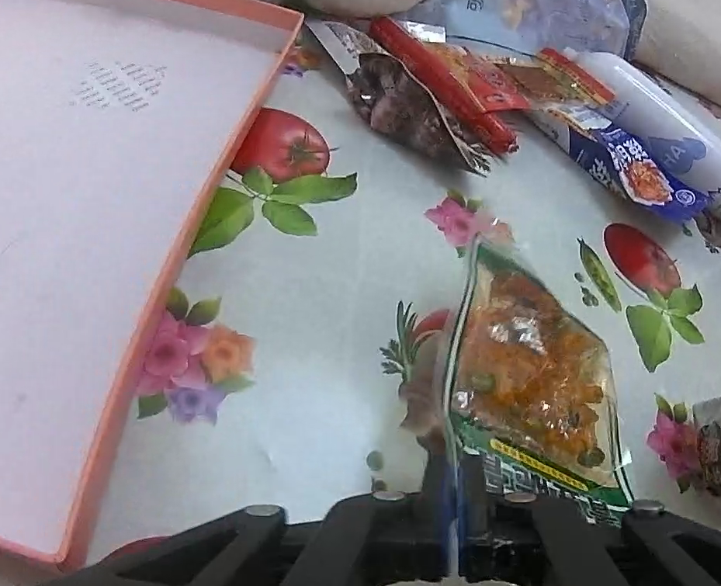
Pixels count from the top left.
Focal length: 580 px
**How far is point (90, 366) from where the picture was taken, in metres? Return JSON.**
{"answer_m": 0.206}

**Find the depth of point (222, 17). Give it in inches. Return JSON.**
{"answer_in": 14.2}

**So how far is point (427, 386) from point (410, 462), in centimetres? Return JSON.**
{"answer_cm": 3.8}

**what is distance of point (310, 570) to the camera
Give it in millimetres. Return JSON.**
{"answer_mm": 76}

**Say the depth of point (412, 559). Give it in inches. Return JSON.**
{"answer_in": 3.6}

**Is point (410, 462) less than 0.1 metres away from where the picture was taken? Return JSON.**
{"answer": false}

